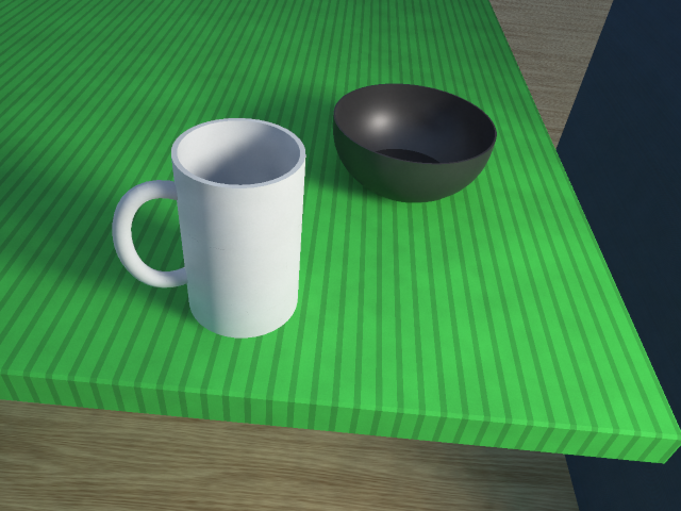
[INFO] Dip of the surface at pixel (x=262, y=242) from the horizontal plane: 90°
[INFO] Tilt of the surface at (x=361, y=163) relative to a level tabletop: 82°
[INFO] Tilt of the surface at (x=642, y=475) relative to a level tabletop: 90°
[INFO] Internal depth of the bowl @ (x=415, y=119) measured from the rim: 0.053 m
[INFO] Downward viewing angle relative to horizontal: 41°
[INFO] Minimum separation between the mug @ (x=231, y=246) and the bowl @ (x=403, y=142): 0.097 m
